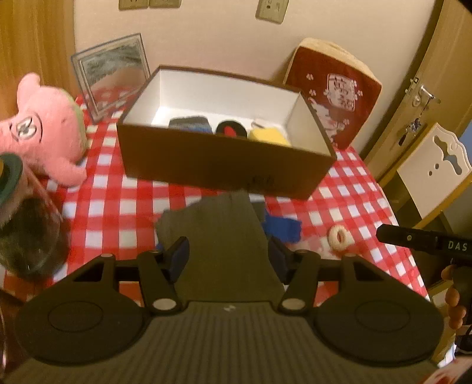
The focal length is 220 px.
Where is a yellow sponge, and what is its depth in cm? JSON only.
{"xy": [269, 135], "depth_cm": 46.0}
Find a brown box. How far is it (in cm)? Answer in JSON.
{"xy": [155, 152], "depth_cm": 32.0}
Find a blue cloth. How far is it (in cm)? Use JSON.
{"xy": [284, 228], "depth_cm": 33.2}
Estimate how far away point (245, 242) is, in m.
0.293
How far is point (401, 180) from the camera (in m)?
1.031
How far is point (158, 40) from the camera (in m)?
0.498
